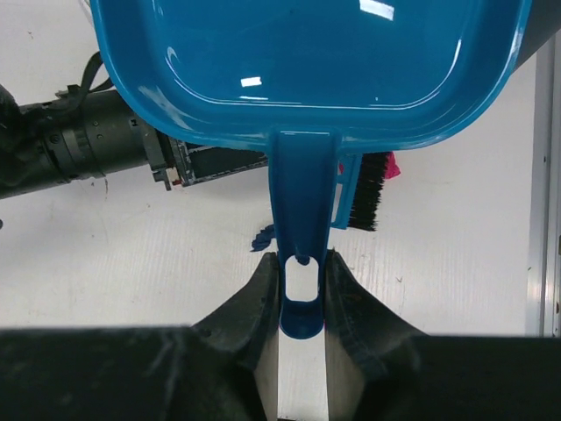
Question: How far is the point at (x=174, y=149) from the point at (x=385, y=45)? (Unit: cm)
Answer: around 19.5 cm

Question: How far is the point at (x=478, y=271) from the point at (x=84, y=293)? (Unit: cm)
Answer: around 44.2 cm

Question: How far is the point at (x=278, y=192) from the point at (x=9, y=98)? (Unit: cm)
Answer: around 20.3 cm

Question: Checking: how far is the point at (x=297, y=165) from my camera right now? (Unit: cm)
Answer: around 11.3 cm

